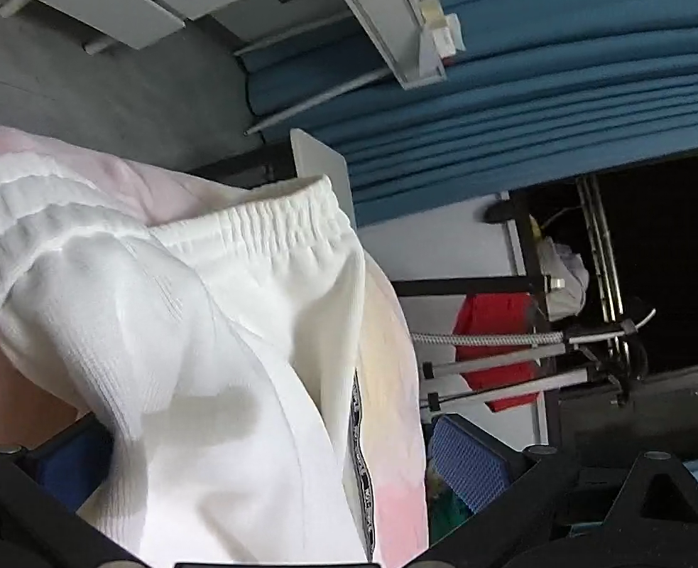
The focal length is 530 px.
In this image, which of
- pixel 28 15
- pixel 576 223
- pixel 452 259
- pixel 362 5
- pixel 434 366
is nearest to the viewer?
pixel 28 15

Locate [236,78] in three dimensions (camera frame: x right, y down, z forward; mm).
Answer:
(-431, -826, 2008)

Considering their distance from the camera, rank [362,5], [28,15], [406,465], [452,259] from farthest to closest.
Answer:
[452,259] → [362,5] → [28,15] → [406,465]

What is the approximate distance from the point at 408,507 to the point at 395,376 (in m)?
0.20

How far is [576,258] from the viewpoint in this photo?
2527mm

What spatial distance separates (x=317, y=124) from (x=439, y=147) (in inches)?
19.51

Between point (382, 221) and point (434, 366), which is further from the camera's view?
point (382, 221)

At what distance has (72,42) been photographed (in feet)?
3.75

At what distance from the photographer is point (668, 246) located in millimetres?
2138

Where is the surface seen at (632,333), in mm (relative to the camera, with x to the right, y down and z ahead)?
(793, 128, 1341)

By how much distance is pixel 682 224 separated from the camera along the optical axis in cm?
211.3

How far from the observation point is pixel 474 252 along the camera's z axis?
2012mm

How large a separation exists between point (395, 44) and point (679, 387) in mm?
1743

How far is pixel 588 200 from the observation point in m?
2.37

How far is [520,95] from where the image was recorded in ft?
6.46

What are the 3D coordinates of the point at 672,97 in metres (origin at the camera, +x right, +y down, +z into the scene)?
(1.341, -0.750, 1.807)

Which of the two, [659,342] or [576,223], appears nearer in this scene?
[659,342]

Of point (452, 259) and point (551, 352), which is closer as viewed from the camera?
point (551, 352)

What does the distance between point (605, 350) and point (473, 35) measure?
4.472 feet

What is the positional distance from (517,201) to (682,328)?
98.1 centimetres

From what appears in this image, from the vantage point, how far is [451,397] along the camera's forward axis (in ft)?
4.77

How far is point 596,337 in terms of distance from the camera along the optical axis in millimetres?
1390

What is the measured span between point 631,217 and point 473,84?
3.110ft
